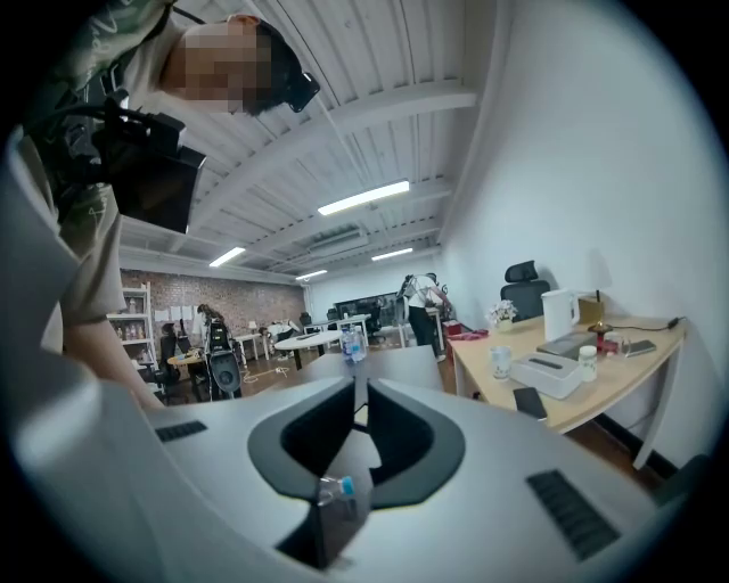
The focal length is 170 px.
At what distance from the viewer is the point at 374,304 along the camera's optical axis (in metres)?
4.85

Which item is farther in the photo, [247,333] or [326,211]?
[247,333]

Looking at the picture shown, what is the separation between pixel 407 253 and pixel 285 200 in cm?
339.5

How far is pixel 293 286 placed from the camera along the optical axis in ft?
18.54

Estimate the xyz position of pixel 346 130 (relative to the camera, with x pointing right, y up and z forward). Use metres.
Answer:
(-0.172, 1.545, 1.299)

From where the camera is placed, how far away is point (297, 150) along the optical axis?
1.43 metres

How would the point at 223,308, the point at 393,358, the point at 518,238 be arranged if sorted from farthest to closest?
the point at 223,308
the point at 518,238
the point at 393,358

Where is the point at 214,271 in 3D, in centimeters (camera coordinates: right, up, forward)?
(-393.6, 50.2, 366.9)

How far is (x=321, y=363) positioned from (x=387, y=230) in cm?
432.9

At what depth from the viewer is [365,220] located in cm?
399.4

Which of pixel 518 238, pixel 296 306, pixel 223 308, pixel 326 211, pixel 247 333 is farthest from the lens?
pixel 296 306

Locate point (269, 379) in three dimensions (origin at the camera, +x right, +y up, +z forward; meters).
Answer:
(-1.873, -1.753, 2.915)

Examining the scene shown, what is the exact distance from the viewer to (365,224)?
423.9 centimetres

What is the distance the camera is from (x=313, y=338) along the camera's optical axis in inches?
90.34

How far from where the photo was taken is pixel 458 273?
12.659 ft

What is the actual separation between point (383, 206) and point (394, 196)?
11.36 inches

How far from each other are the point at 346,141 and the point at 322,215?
1.68m

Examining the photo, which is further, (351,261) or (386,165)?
(351,261)

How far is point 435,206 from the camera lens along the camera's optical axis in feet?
12.44

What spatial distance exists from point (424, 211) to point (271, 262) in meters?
4.48

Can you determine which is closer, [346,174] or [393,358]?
[393,358]

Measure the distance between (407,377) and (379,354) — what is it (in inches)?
16.97

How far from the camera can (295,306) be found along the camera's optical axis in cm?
539.3
